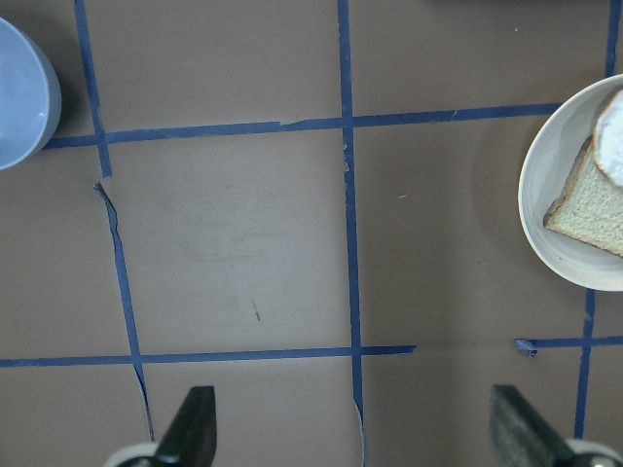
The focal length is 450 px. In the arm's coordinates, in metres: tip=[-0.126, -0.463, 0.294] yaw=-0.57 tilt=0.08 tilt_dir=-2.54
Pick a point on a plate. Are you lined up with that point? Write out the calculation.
Plate: pixel (591, 268)
Spot straight below the gripper: (337, 235)
Error right in the picture ≈ 0.249 m
Error up in the picture ≈ -0.032 m
Picture right, in the arm's axes = (cos(yaw), sin(yaw)) = (cos(-0.57), sin(-0.57)) = (0.842, -0.540)
Picture up, in the arm's axes = (-sin(yaw), cos(yaw)) = (0.540, 0.842)
Move = error right × picture right + error up × picture up = 0.249 × (0.842, -0.540) + (-0.032) × (0.540, 0.842) = (0.192, -0.161) m
New position = tip + move = (-0.126, -0.463) + (0.192, -0.161) = (0.066, -0.624) m
Distance to move = √(0.192² + (-0.161)²) = 0.251 m
Lined up (within 0.02 m)? 0.251 ≥ 0.02, so no
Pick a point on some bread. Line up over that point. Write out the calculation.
Bread: pixel (587, 211)
Spot straight below the gripper: (337, 235)
Error right in the picture ≈ 0.232 m
Error up in the picture ≈ 0.025 m
Picture right, in the arm's axes = (cos(yaw), sin(yaw)) = (cos(-0.57), sin(-0.57)) = (0.842, -0.540)
Picture up, in the arm's axes = (-sin(yaw), cos(yaw)) = (0.540, 0.842)
Move = error right × picture right + error up × picture up = 0.232 × (0.842, -0.540) + 0.025 × (0.540, 0.842) = (0.209, -0.104) m
New position = tip + move = (-0.126, -0.463) + (0.209, -0.104) = (0.083, -0.567) m
Distance to move = √(0.209² + (-0.104)²) = 0.233 m
Lined up to begin with (within 0.02 m)? 0.233 ≥ 0.02, so no
